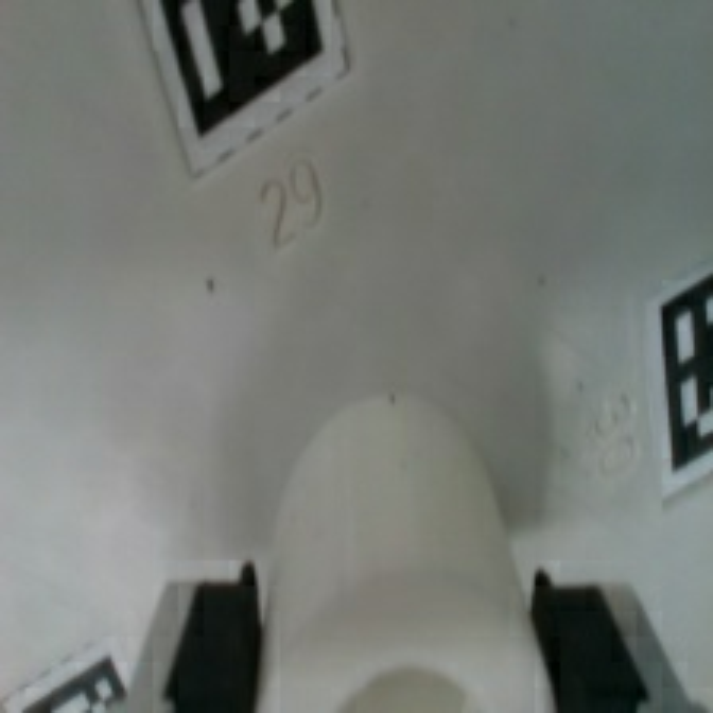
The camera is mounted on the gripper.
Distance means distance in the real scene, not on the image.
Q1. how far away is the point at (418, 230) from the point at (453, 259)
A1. 0.7 cm.

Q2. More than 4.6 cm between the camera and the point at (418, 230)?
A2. Yes.

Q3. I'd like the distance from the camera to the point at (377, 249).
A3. 8.4 cm.

